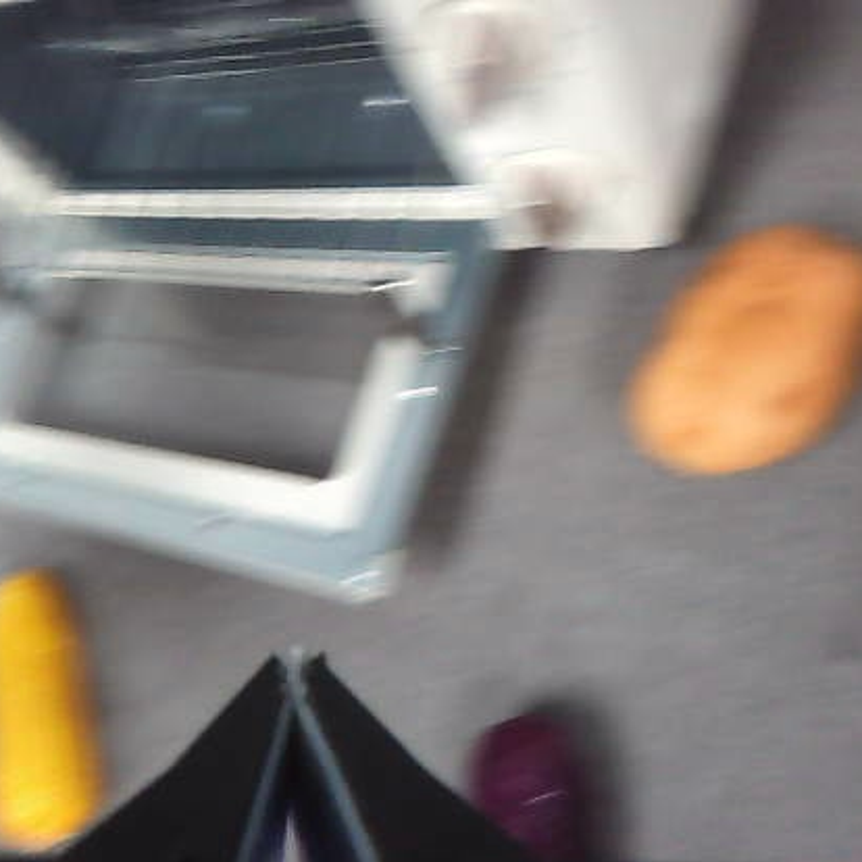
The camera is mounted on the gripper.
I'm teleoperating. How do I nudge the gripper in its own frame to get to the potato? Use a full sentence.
The hand-frame displacement from the fingertips to the potato is 15.0 cm right, 0.7 cm up and 19.0 cm forward.
